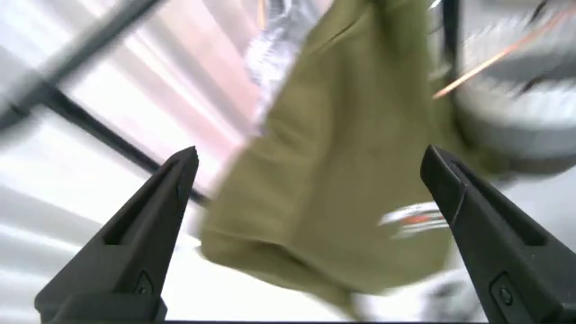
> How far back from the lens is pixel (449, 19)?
The depth of pixel (449, 19) is 69.8 cm.
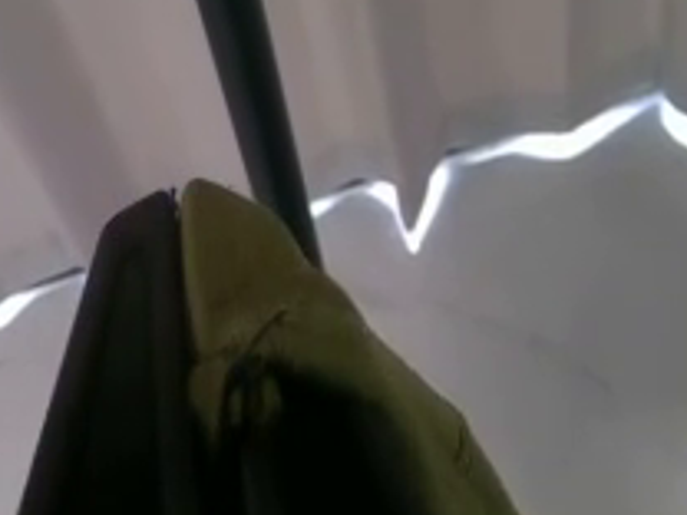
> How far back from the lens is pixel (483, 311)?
The depth of pixel (483, 311) is 142.4 cm.
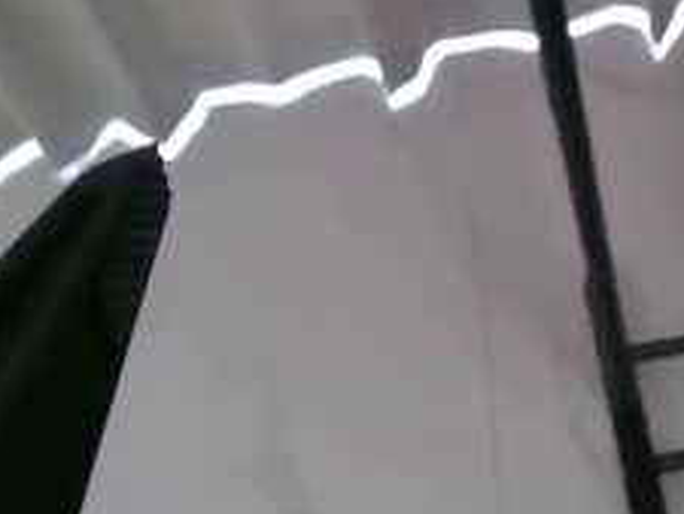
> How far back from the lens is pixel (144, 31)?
The depth of pixel (144, 31) is 157.6 cm.
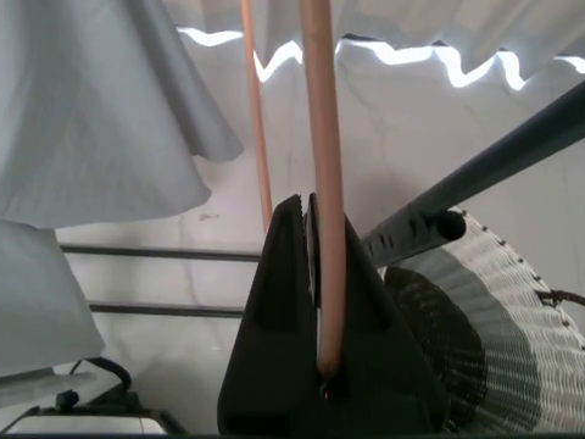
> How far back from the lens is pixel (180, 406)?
The depth of pixel (180, 406) is 94.1 cm.
